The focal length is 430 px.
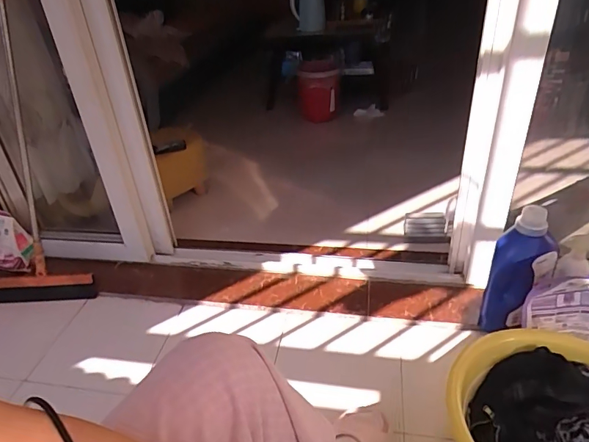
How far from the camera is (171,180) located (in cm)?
154.4

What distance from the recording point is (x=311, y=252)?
4.483 ft

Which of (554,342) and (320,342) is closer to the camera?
(554,342)

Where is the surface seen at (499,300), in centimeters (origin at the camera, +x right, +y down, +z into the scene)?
(48.0, 18.6, 103.3)

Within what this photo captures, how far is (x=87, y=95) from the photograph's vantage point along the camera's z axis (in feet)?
3.51

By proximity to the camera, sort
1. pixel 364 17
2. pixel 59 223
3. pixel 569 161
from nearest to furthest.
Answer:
1. pixel 59 223
2. pixel 569 161
3. pixel 364 17

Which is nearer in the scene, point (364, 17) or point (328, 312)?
point (328, 312)

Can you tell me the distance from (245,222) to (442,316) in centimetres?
75.0

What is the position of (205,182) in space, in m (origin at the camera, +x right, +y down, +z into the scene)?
(-0.339, -0.146, 1.631)

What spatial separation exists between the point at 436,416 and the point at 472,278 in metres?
0.41

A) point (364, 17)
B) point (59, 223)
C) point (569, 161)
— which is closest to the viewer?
point (59, 223)

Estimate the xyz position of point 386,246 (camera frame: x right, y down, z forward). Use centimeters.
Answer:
(28.7, 7.9, 136.6)

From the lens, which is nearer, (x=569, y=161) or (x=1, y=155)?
(x=1, y=155)

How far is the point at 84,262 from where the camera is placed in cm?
138.5

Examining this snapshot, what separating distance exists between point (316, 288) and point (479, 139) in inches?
22.69

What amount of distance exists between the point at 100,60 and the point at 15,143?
43.4cm

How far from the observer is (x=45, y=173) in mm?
1428

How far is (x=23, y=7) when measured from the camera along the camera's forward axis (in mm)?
1139

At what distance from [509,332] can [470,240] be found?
0.30 m

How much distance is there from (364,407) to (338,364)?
0.14 meters

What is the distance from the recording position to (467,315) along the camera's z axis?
113.6 centimetres

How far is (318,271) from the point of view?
129.4 centimetres

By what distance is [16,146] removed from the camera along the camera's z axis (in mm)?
1261
